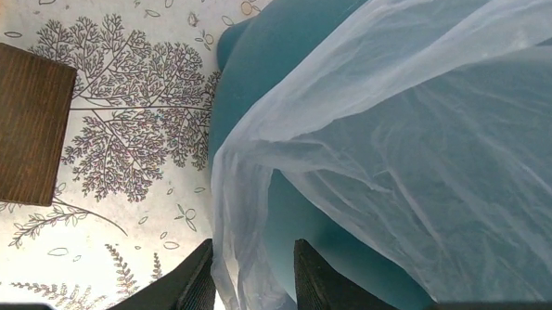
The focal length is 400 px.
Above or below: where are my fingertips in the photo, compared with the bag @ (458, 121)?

Below

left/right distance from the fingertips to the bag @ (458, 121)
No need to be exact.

Right: 6 centimetres

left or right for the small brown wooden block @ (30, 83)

Left

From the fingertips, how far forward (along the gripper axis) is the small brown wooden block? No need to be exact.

About 5 centimetres

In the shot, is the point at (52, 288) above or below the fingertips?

Below

